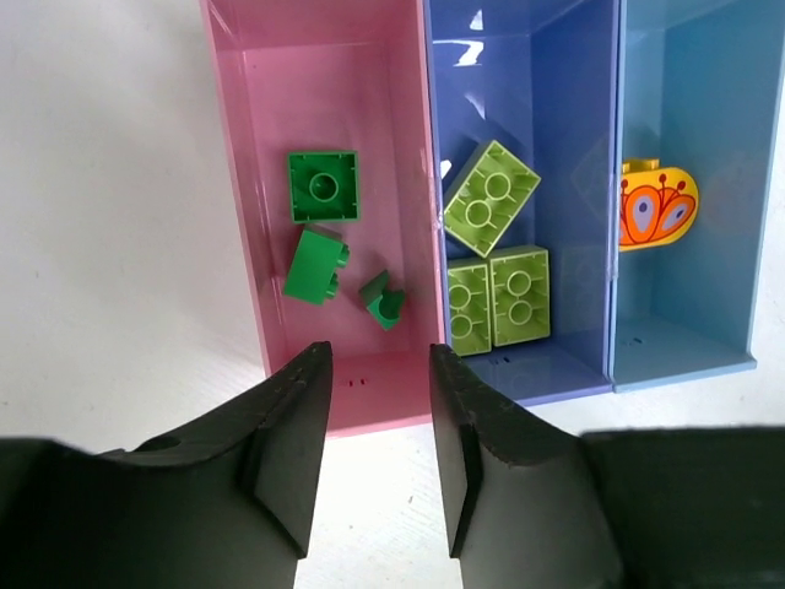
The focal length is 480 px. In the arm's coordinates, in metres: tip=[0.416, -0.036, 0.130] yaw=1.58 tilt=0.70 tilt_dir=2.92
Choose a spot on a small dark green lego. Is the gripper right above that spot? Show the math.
Small dark green lego: pixel (312, 281)
Spot straight below the gripper: (347, 289)
Gap right in the picture ≈ -0.018 m
Gap up in the picture ≈ 0.010 m
Picture right, in the arm's axes = (cos(yaw), sin(yaw)) = (cos(1.58), sin(1.58)) = (-0.009, 1.000)
Picture up, in the arm's axes = (-sin(yaw), cos(yaw)) = (-1.000, -0.009)
Move = gap right × picture right + gap up × picture up = -0.018 × (-0.009, 1.000) + 0.010 × (-1.000, -0.009) = (-0.010, -0.018) m
Goal = tip + move = (0.416, -0.036) + (-0.010, -0.018) = (0.406, -0.054) m
Distance to move = √((-0.010)² + (-0.018)²) = 0.021 m
Lined up (within 0.02 m)? 0.021 ≥ 0.02, so no
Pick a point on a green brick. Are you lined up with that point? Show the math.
Green brick: pixel (494, 184)
Spot straight below the gripper: (347, 289)
Gap right in the picture ≈ 0.073 m
Gap up in the picture ≈ 0.053 m
Picture right, in the arm's axes = (cos(yaw), sin(yaw)) = (cos(1.58), sin(1.58)) = (-0.009, 1.000)
Picture up, in the arm's axes = (-sin(yaw), cos(yaw)) = (-1.000, -0.009)
Move = gap right × picture right + gap up × picture up = 0.073 × (-0.009, 1.000) + 0.053 × (-1.000, -0.009) = (-0.054, 0.073) m
Goal = tip + move = (0.416, -0.036) + (-0.054, 0.073) = (0.362, 0.037) m
Distance to move = √((-0.054)² + 0.073²) = 0.091 m
Lined up (within 0.02 m)? 0.091 ≥ 0.02, so no
